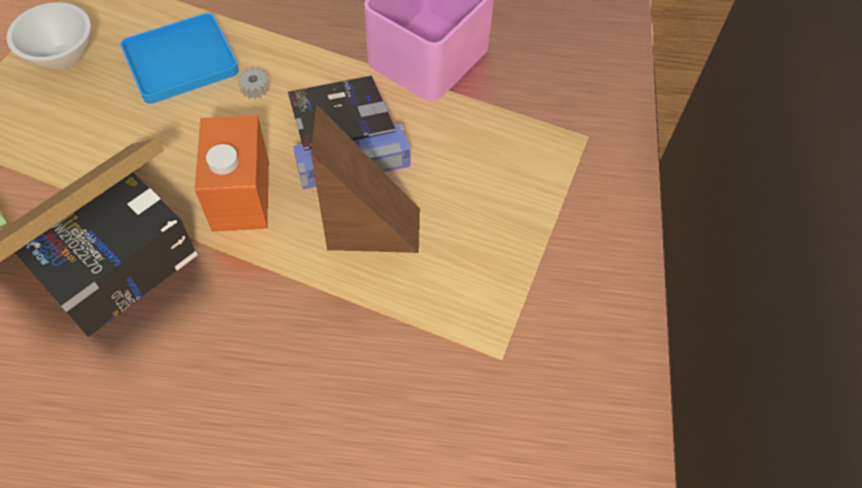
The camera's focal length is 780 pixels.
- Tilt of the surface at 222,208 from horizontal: 90°
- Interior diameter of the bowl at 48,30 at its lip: 7.4 cm
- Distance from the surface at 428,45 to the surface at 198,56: 26.5 cm
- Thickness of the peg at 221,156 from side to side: 2.6 cm
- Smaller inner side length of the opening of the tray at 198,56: 8.6 cm
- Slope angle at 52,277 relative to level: 0°
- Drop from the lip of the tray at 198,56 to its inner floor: 1.0 cm
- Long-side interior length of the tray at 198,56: 10.0 cm
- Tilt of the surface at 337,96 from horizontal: 17°
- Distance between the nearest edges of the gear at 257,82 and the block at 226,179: 8.1 cm
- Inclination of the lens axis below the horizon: 59°
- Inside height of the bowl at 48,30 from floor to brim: 3.5 cm
